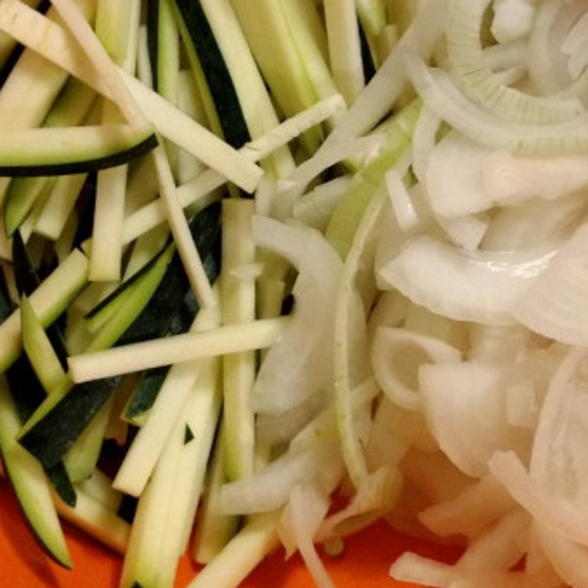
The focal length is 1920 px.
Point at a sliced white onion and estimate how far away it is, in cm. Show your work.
Location: (309, 321)
Edge pixels: (292, 410), (304, 226)
Apparent span = √((304 − 292)² + (410 − 226)²) = 184 px
True span ≈ 3.6 cm
Depth = focal length × true span / apparent span = 1920 × 3.6 / 184 = 37.6 cm
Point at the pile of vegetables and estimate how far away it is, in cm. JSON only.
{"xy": [344, 182], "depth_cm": 37.6}
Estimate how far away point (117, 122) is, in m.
0.371
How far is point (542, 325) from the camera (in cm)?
36.2
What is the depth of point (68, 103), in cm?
37.6
